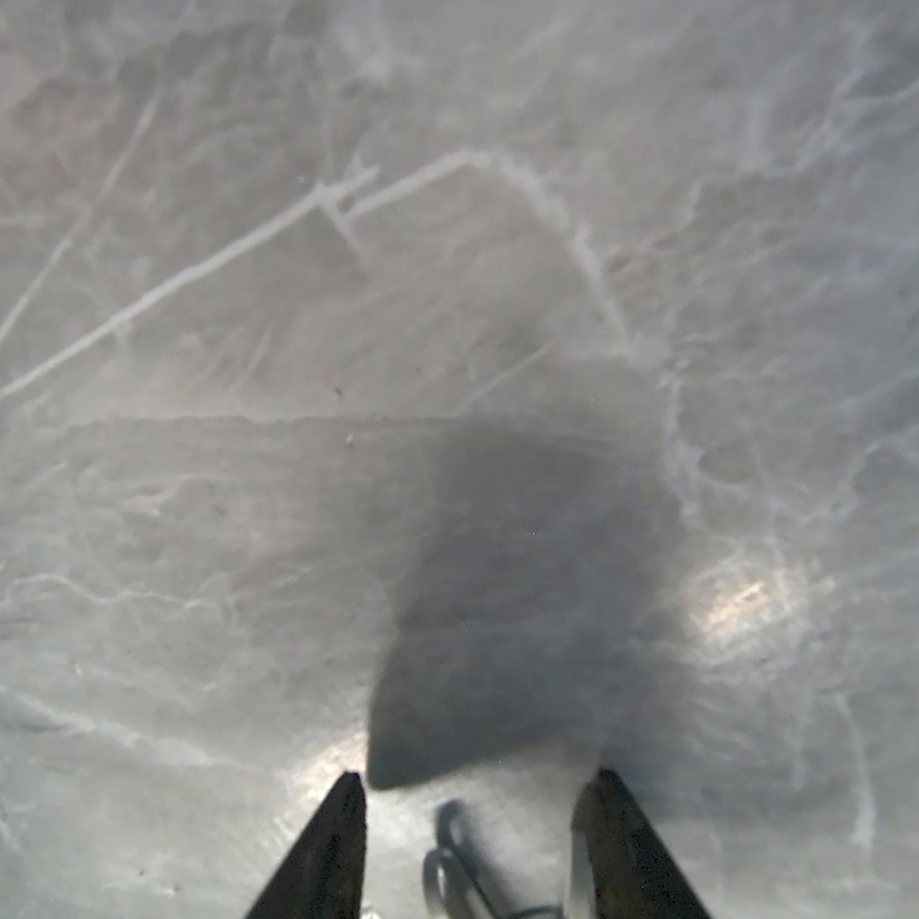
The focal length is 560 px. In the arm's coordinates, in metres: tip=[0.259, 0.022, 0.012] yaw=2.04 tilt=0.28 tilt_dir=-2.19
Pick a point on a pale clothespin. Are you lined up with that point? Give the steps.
Pale clothespin: at (472, 896)
Where the gripper would land: (482, 784)
Offset right in the picture ≈ -0.001 m
Offset up in the picture ≈ -0.023 m
Picture right, in the arm's axes = (cos(yaw), sin(yaw)) = (cos(2.04), sin(2.04)) = (-0.452, 0.892)
Picture up, in the arm's axes = (-sin(yaw), cos(yaw)) = (-0.892, -0.452)
Move = offset right × picture right + offset up × picture up = -0.001 × (-0.452, 0.892) + (-0.023) × (-0.892, -0.452) = (0.021, 0.010) m
Target = tip + move = (0.259, 0.022) + (0.021, 0.010) = (0.280, 0.032) m
Distance to move = √(0.021² + 0.010²) = 0.023 m
Lined up (within 0.02 m)? 0.023 ≥ 0.02, so no
